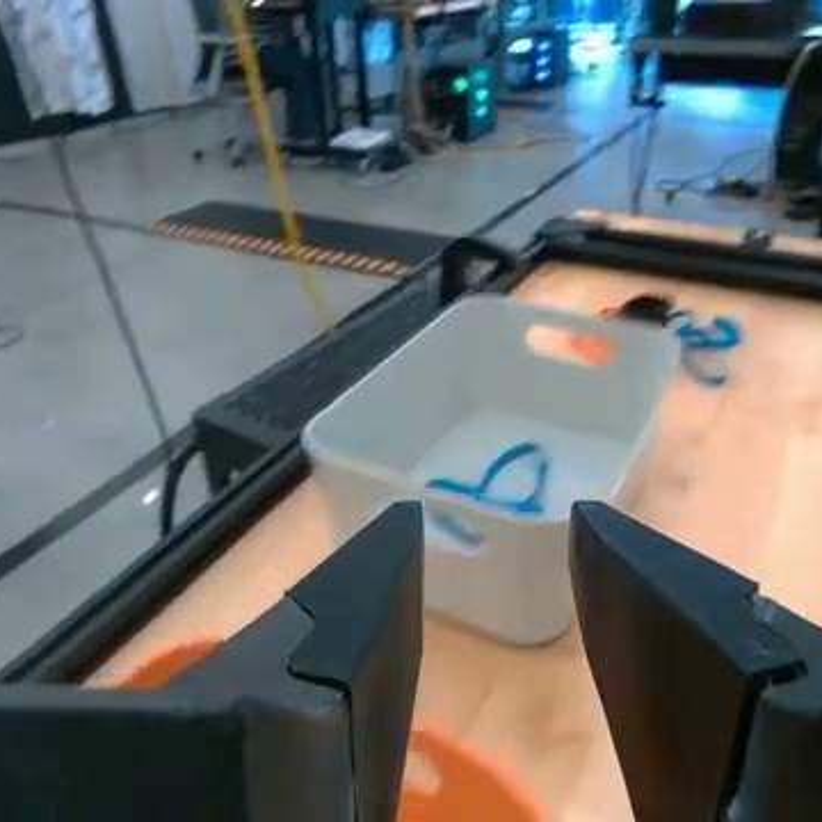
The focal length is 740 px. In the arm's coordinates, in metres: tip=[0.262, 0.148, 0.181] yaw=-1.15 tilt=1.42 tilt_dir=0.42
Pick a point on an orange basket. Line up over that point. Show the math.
Orange basket: pixel (462, 788)
Going straight down, the gripper lands: below the image
Offset right in the image ≈ -0.006 m
Offset up in the image ≈ 0.045 m
Image right, in the arm's axes = (cos(yaw), sin(yaw)) = (cos(-1.15), sin(-1.15)) = (0.408, -0.913)
Image up, in the arm's axes = (-sin(yaw), cos(yaw)) = (0.913, 0.408)
Move = offset right × image right + offset up × image up = -0.006 × (0.408, -0.913) + 0.045 × (0.913, 0.408) = (0.039, 0.024) m
New position = tip + move = (0.262, 0.148) + (0.039, 0.024) = (0.301, 0.172) m
Length of the move = √(0.039² + 0.024²) = 0.046 m
Lined up already (within 0.02 m)? 0.046 ≥ 0.02, so no
